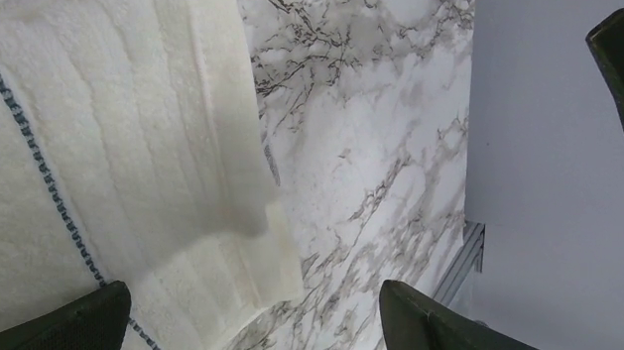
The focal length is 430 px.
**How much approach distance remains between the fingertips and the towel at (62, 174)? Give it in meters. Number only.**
0.013

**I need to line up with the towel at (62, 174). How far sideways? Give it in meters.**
0.055 left

